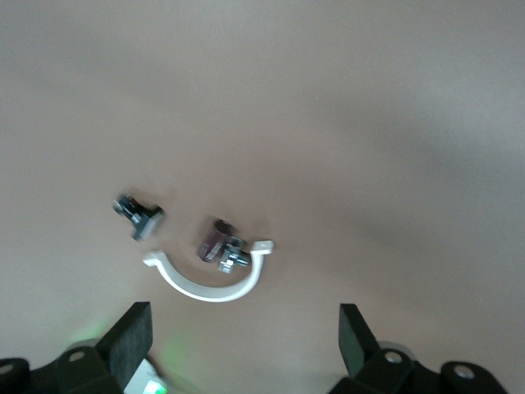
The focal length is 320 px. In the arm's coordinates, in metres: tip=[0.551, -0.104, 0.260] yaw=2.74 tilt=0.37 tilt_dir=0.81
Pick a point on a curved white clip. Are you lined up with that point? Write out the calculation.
Curved white clip: at (212, 295)
Going straight down, the gripper lands at: (284, 160)
Error right in the image ≈ -0.115 m
Error up in the image ≈ -0.225 m
Image right, in the arm's axes = (cos(yaw), sin(yaw)) = (cos(2.74), sin(2.74)) = (-0.920, 0.391)
Image up, in the arm's axes = (-sin(yaw), cos(yaw)) = (-0.391, -0.920)
Move = error right * image right + error up * image up = -0.115 * (-0.920, 0.391) + (-0.225) * (-0.391, -0.920) = (0.194, 0.162) m
New position = tip + move = (0.551, -0.104) + (0.194, 0.162) = (0.745, 0.058) m
Length of the move = sqrt(0.194^2 + 0.162^2) = 0.253 m
Lined up (within 0.02 m)? 0.253 >= 0.02, so no
